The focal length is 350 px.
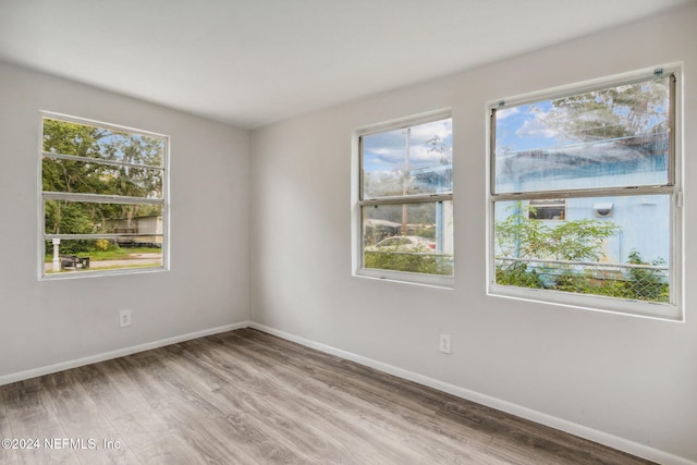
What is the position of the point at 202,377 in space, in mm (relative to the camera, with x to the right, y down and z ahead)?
(-1198, 1185, 2850)

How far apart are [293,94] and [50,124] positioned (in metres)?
2.03

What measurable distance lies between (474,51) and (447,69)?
278 mm

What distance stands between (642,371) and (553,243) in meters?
0.84

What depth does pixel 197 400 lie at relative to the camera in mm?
2479

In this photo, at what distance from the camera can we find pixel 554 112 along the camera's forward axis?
7.60ft

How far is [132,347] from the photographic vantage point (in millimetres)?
3330

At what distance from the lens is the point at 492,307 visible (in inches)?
96.2

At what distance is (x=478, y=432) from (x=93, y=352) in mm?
3210

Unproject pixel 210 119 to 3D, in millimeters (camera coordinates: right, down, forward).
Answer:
(-1535, -1262, 3883)

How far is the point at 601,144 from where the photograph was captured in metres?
2.14

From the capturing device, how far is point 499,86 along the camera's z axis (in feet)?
8.02

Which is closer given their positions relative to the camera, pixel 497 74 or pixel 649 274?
pixel 649 274

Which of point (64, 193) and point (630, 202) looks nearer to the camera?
point (630, 202)

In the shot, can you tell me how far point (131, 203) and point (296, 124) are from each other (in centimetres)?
183

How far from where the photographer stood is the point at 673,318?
6.23ft

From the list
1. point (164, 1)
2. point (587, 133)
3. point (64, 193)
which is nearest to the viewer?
point (164, 1)

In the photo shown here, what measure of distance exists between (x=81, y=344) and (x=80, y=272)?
0.62m

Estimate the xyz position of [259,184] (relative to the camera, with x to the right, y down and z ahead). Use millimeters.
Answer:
(-1069, -577, 4195)

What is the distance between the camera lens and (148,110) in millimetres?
3404

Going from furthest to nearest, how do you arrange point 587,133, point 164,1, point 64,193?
point 64,193, point 587,133, point 164,1

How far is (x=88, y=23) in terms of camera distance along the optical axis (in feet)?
6.71

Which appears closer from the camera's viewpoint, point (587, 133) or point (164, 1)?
point (164, 1)
